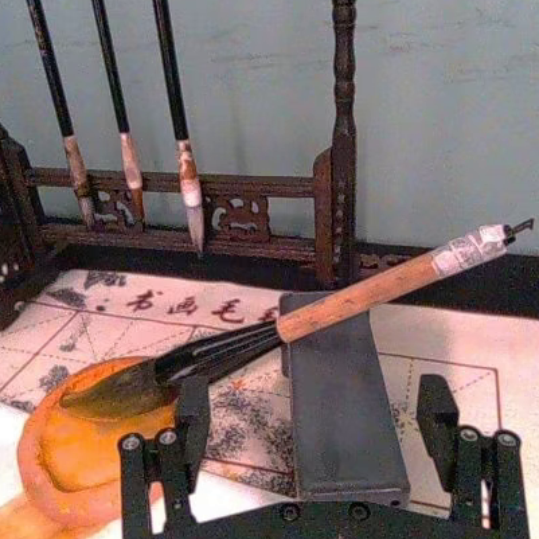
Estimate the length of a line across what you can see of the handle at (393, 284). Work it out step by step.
True span ≈ 12.3 cm
Endpoints: (279, 335), (518, 229)
Span in the image = √((518 - 279)² + (335 - 229)²) = 261 px
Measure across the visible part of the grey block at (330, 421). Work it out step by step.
True span ≈ 4.2 cm
Endpoints: (293, 431), (388, 408)
Span in the image = √((388 - 293)² + (431 - 408)²) = 98 px
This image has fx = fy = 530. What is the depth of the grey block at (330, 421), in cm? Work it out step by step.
Depth = focal length × true span / span in the image = 530 × 4.2 / 98 = 22.7 cm
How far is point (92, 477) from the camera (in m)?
0.260
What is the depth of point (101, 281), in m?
0.439
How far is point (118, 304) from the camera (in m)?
0.410
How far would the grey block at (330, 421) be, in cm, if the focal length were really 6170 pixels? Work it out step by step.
Depth = focal length × true span / span in the image = 6170 × 4.2 / 98 = 264.4 cm
